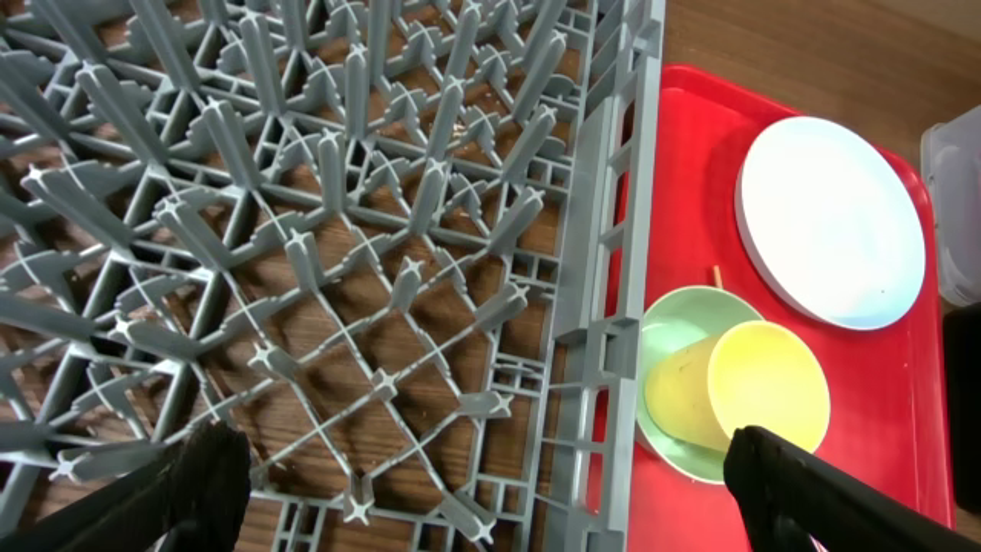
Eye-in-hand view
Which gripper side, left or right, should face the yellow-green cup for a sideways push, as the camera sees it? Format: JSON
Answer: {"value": "right"}
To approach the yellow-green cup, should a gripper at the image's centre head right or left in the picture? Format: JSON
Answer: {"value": "right"}
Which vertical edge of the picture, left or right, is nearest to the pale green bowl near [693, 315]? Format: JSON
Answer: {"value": "right"}
